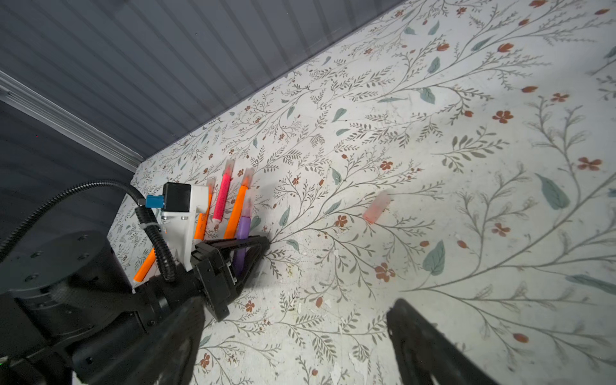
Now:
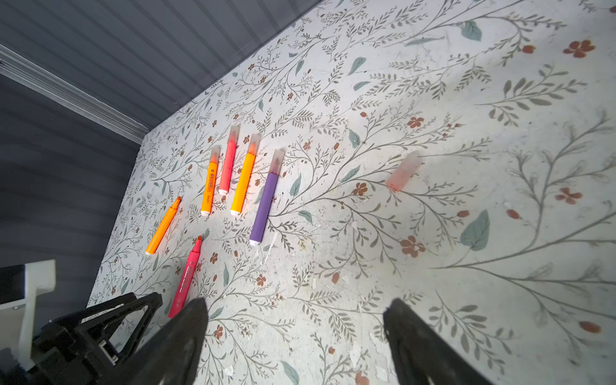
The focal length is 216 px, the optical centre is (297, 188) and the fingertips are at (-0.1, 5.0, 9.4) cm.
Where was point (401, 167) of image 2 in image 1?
[375, 203]
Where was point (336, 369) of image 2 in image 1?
out of view
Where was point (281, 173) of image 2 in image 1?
[271, 205]
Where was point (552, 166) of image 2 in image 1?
[489, 205]
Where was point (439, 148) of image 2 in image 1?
[405, 188]
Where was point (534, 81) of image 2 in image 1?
[473, 138]
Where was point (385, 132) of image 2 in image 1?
[362, 172]
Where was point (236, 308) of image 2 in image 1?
[224, 335]
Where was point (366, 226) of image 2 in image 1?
[346, 253]
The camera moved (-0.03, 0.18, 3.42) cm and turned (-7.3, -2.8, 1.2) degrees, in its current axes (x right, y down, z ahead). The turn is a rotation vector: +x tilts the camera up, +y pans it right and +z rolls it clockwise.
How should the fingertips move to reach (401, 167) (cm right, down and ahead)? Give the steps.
In image 1: (375, 203)
Lens distortion: small
Corrected for the turn = (375, 203) rotated by (7.3, 2.8, -1.2) degrees = (387, 174)
Disparity in x = 387 − 401 = -14 px
Pixels from centre = 387 − 297 = 90 px
Depth = (focal length × move right − pixels from centre × move ahead) / disparity = (216 × (-0.03) − 90 × 3.42) / (-14) = (-6.48 − 307.8) / (-14) = -314.28 / (-14) = 22.4 cm
Right of the camera ≈ 10.9 cm
Down from the camera ≈ -2.0 cm
Offset = (right, down, depth) − fingertips = (10.9, -2.0, 22.4) − (-0.1, 5.0, 9.4) = (11.0, -7.0, 13.0) cm
Between the fingers? no
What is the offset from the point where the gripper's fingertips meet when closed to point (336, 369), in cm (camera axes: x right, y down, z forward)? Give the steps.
In image 1: out of view, so can't triangulate
Depth by eye ≈ 19.6 cm
Right of the camera ≈ 3.6 cm
Down from the camera ≈ 15.5 cm
Offset = (right, down, depth) − fingertips = (3.6, 15.5, 19.6) − (-0.1, 5.0, 9.4) = (3.7, 10.5, 10.2) cm
Between the fingers? no
